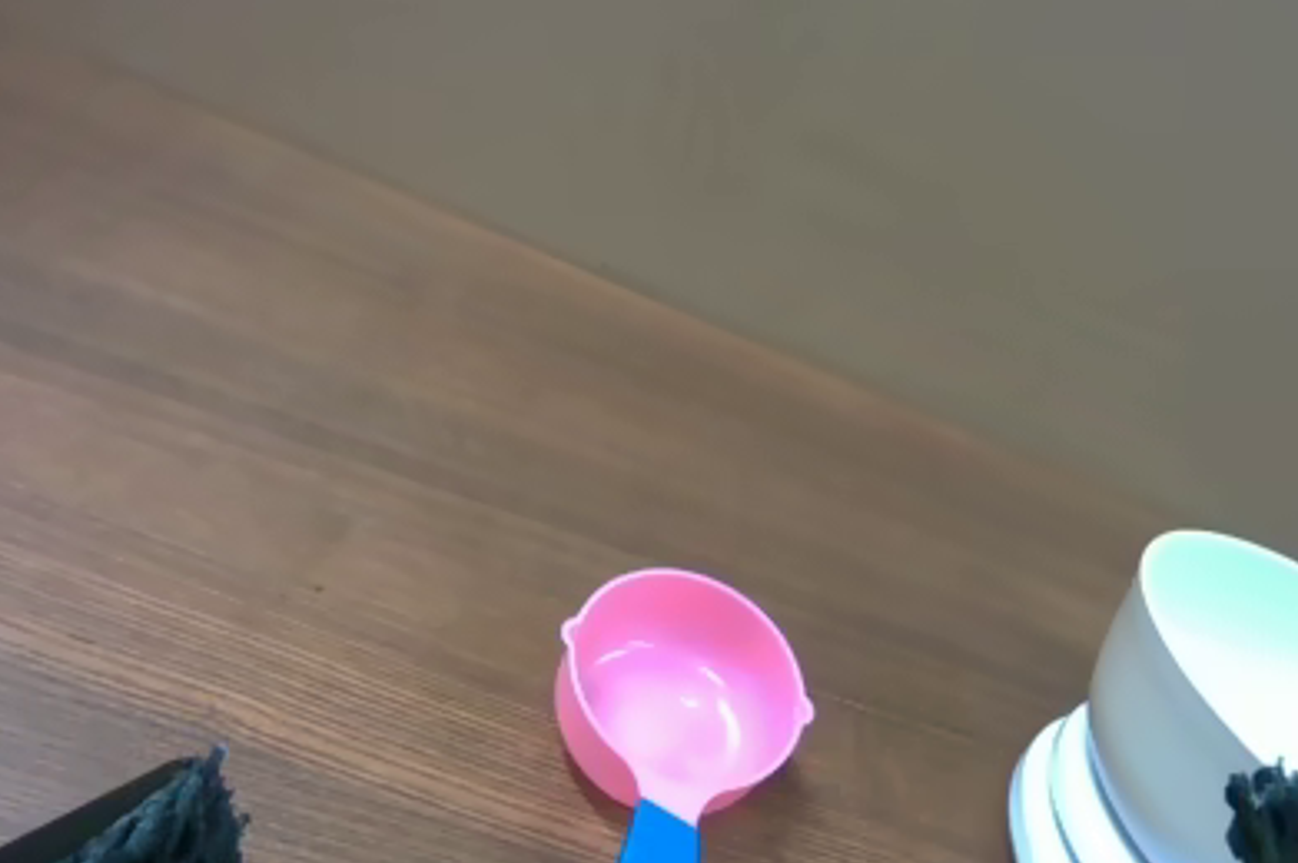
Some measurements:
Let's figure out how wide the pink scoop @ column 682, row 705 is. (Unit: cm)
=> 7.2 cm
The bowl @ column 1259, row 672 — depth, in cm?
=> 40.5 cm
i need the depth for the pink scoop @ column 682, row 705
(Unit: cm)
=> 34.0 cm
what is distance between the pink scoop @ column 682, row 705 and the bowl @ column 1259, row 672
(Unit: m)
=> 0.223 m
